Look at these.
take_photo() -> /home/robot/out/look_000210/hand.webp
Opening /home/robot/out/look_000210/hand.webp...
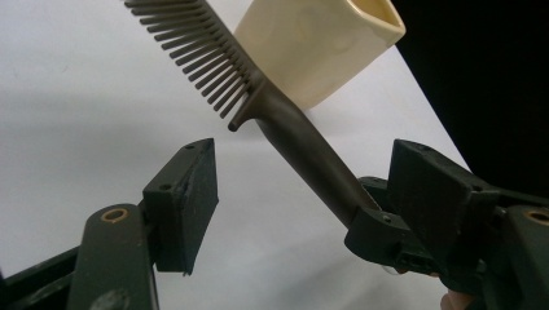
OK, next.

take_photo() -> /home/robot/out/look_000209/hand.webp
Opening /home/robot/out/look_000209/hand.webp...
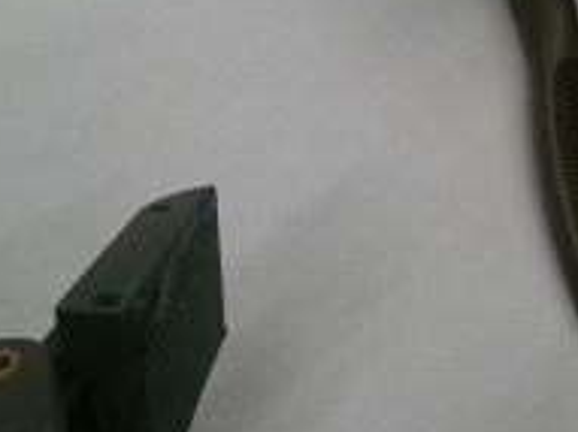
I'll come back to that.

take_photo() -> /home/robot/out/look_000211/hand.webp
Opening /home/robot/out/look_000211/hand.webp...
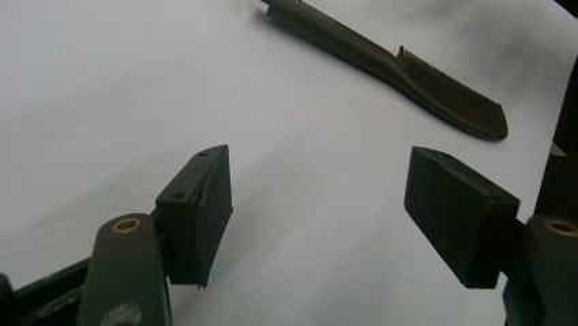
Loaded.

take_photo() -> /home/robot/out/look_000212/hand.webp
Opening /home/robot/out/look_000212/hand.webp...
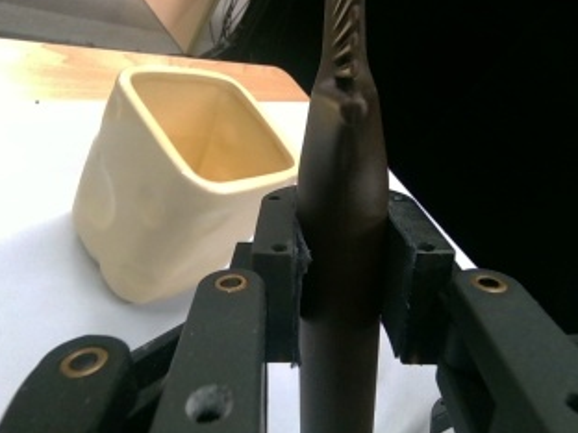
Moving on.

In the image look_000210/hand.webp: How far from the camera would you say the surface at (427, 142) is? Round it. ~42cm
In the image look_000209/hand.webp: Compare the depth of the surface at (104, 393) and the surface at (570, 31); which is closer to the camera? the surface at (104, 393)
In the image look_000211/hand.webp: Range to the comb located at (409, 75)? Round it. ~21cm
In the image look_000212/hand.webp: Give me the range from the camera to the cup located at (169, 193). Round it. ~18cm
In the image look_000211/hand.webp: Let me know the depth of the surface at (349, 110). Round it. ~19cm
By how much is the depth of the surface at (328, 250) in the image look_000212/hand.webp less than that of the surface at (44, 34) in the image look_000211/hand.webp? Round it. 6cm
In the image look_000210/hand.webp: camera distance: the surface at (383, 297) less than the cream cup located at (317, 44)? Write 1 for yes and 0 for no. 0
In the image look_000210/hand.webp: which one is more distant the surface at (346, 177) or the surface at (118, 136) the surface at (118, 136)
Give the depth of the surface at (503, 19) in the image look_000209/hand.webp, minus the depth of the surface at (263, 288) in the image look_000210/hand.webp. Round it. 5cm
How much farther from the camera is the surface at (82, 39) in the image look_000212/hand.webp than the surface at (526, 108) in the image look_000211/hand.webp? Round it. 126cm
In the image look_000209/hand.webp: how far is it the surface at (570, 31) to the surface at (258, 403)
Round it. ~16cm
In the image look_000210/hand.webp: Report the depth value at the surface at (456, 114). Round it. ~109cm
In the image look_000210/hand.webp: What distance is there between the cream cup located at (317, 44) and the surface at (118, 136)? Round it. ~14cm
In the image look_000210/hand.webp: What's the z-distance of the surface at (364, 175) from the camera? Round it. ~30cm
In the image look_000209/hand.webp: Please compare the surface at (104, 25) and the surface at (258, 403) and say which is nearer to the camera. the surface at (258, 403)
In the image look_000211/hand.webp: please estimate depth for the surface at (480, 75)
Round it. ~27cm
